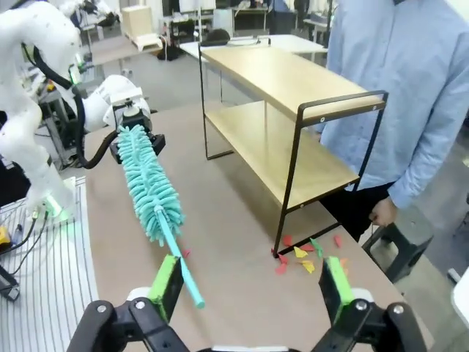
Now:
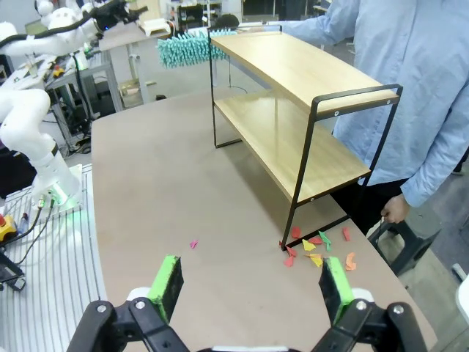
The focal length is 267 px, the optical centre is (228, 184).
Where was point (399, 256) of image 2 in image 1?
[392, 263]
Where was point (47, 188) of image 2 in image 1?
[42, 200]
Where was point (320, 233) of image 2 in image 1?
[311, 240]
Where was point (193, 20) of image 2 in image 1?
[185, 36]
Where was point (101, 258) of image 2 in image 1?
[95, 268]
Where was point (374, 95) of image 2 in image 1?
[359, 101]
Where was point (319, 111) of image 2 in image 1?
[305, 117]
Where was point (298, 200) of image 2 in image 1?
[288, 206]
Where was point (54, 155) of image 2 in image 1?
[49, 166]
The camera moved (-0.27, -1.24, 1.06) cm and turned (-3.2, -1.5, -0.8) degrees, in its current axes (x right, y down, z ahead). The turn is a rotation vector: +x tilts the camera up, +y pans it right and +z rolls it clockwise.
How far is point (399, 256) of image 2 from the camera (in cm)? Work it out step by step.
Match in image 1: (392, 263)
Lens distortion: too large to triangulate
Depth ≈ 109.3 cm
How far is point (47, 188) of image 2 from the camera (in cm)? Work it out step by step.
Match in image 1: (42, 200)
Lens distortion: too large to triangulate
Depth ≈ 75.6 cm
